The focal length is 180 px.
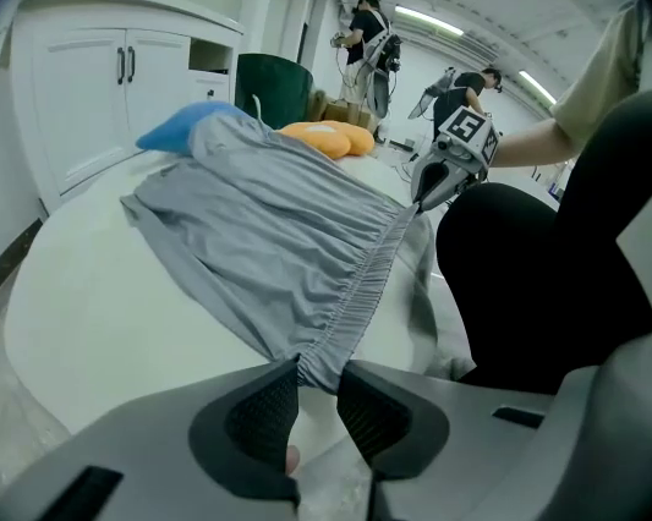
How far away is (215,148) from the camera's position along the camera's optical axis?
1.121 feet

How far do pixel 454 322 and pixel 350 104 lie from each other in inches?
83.43

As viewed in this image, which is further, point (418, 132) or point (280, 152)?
point (418, 132)

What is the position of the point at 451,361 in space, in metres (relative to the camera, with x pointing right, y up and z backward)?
(0.311, -0.244, -0.367)

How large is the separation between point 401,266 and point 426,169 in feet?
0.630

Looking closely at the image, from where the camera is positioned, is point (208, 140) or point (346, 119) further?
point (346, 119)

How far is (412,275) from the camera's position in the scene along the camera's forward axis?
28.8cm

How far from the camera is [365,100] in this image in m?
1.521

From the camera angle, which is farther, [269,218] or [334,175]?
[334,175]

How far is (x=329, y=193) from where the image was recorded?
295 millimetres

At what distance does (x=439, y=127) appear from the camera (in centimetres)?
26.4

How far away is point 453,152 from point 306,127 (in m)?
0.389

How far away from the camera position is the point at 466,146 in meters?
0.233

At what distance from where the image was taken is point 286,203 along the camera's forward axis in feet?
0.829

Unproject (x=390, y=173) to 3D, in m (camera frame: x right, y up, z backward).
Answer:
(0.180, 0.244, -0.476)

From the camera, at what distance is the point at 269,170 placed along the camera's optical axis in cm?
29.4

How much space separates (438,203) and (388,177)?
20.8 cm
